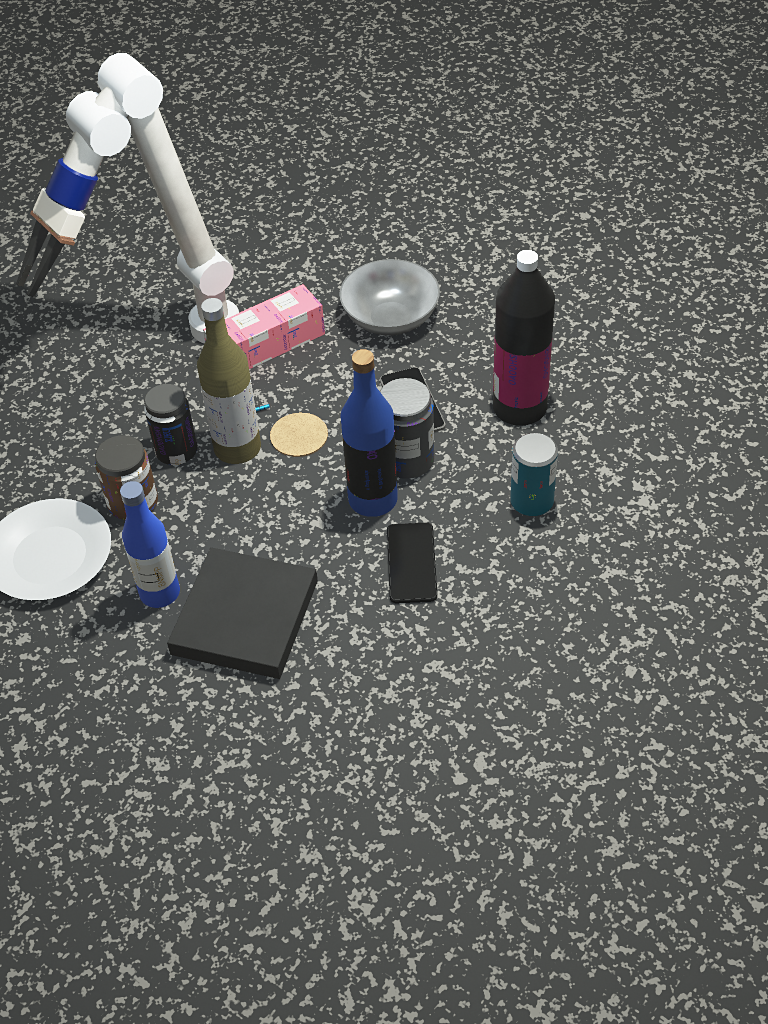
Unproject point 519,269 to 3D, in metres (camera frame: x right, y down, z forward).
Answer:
(0.196, -0.351, 2.036)

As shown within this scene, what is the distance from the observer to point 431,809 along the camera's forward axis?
182.2 centimetres

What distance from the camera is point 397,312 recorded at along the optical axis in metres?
2.42

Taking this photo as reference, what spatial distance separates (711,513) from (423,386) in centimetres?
47.4

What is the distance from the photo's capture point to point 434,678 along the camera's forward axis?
6.393ft

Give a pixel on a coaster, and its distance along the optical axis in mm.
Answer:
(299, 434), 2244 mm

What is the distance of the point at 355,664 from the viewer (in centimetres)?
196.8

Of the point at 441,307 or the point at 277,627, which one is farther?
the point at 441,307

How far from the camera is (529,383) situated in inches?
85.42

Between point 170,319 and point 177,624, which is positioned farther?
point 170,319

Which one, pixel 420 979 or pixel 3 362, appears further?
pixel 3 362

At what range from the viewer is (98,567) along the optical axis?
207.0cm

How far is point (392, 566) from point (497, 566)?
155mm

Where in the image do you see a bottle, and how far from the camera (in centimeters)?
(523, 343), 210.3 centimeters

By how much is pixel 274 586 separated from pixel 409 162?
1.04m

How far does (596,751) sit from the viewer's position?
6.123ft

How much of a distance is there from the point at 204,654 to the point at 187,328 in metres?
0.69

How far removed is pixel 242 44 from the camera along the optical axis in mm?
2962

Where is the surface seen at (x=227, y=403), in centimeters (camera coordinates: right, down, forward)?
(-23.5, -16.3, 210.8)
